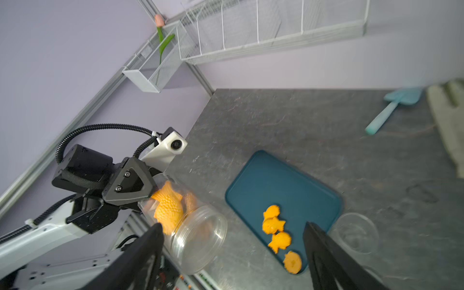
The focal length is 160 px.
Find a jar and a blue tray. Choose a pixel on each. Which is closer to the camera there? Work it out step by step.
Jar: at (192, 222), depth ~ 17.8 cm
Blue tray: at (268, 183), depth ~ 53.5 cm
Comparison: 17.8 < 53.5
Closer: jar
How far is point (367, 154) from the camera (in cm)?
44.6
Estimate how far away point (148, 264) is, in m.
0.084
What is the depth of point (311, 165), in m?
0.501
